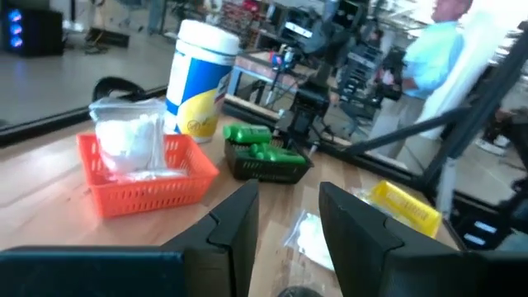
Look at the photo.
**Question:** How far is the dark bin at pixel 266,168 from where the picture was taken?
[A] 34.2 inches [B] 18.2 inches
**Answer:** [B]

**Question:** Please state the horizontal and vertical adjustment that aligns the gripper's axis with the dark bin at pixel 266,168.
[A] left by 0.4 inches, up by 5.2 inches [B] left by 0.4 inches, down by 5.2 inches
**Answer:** [B]

